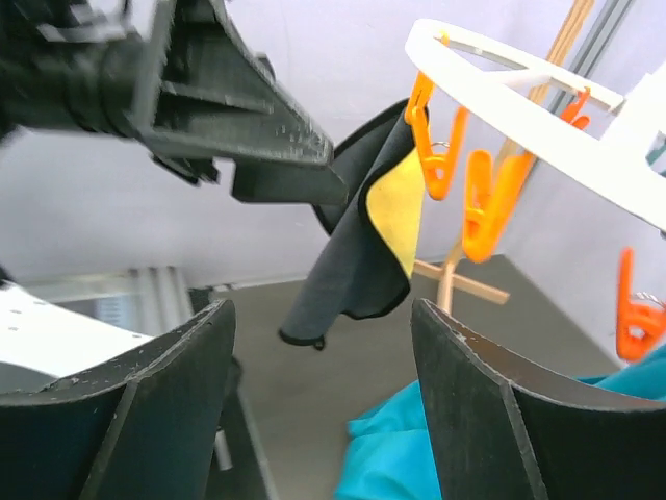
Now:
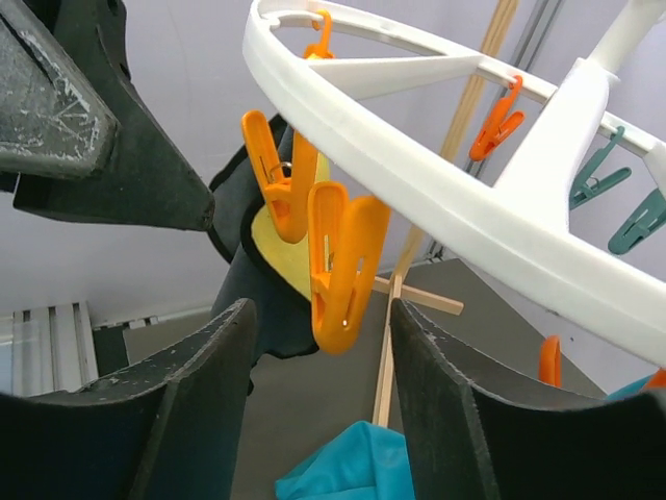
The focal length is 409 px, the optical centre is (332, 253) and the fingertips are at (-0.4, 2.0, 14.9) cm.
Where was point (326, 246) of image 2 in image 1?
[474, 193]
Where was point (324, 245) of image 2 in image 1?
[473, 192]
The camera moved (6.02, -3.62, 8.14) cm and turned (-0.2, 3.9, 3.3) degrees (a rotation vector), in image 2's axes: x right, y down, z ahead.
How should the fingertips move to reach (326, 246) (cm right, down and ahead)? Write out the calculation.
Match in image 1: (474, 193)
Lens distortion: small
Corrected for the turn = (474, 193) rotated by (0.2, -3.9, -3.3) degrees = (440, 186)
Shift in x = 440 − 326 = 114 px
Pixels from centre = 440 − 332 = 108 px
Depth = (focal length × move right − pixels from centre × move ahead) / shift = (409 × 6.02 − 108 × 8.14) / 114 = (2462.18 − 879.12) / 114 = 1583.06 / 114 = 13.9 cm
Right of the camera = (x − centre x) × depth / focal length = (326 − 332) × 13.9 / 409 = -0.2 cm
Down from the camera = (y − centre y) × depth / focal length = (246 − 253) × 13.9 / 409 = -0.2 cm
From the fingertips = (right, down, depth) − fingertips = (-0.2, -0.2, 13.9) − (-0.4, 2.0, 14.9) = (0.2, -2.2, -1.0) cm
Between the fingers? no
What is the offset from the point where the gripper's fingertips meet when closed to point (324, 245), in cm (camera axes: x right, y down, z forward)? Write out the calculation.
Match in image 1: (473, 192)
Lens distortion: small
Corrected for the turn = (473, 192) rotated by (0.2, -3.9, -3.3) degrees = (439, 185)
Shift in x = 439 − 324 = 115 px
Pixels from centre = 439 − 332 = 107 px
Depth = (focal length × move right − pixels from centre × move ahead) / shift = (409 × 6.02 − 107 × 8.14) / 115 = (2462.18 − 870.98) / 115 = 1591.2 / 115 = 13.8 cm
Right of the camera = (x − centre x) × depth / focal length = (324 − 332) × 13.8 / 409 = -0.3 cm
Down from the camera = (y − centre y) × depth / focal length = (245 − 253) × 13.8 / 409 = -0.3 cm
From the fingertips = (right, down, depth) − fingertips = (-0.3, -0.3, 13.8) − (-0.4, 2.0, 14.9) = (0.1, -2.3, -1.1) cm
Between the fingers? no
